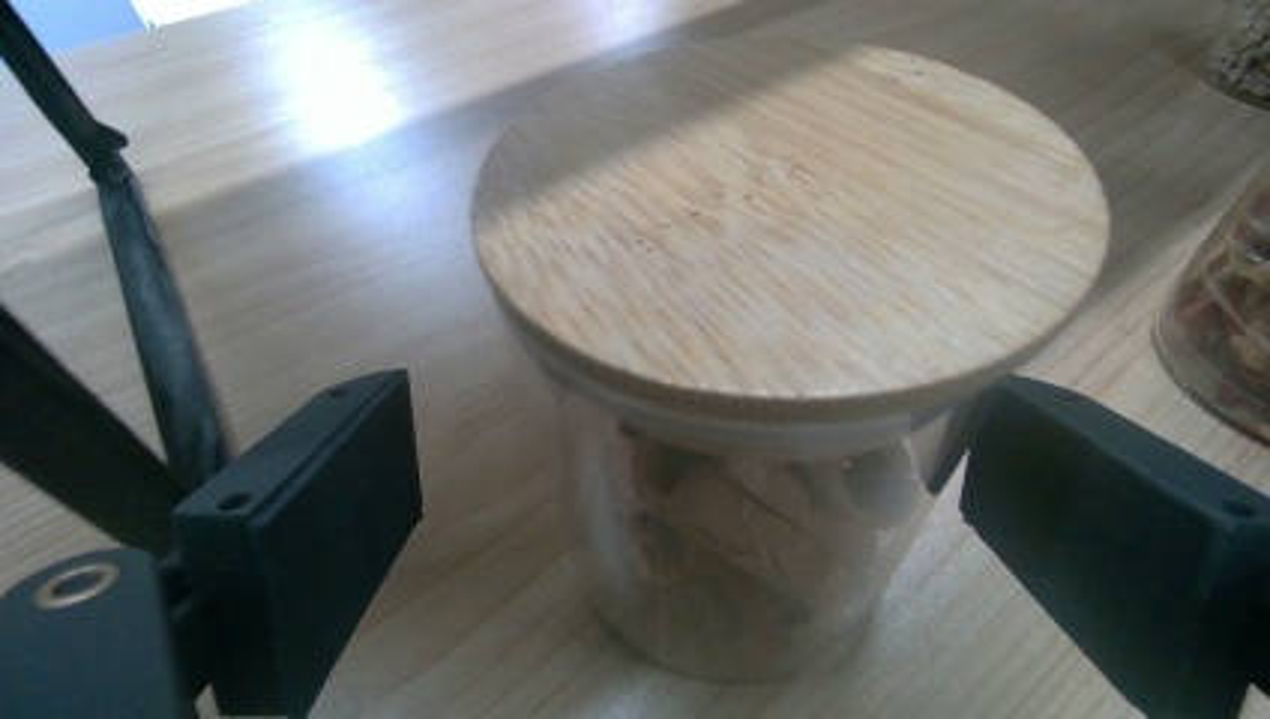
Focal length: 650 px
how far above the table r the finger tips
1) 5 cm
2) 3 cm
2
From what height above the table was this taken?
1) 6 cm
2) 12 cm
2
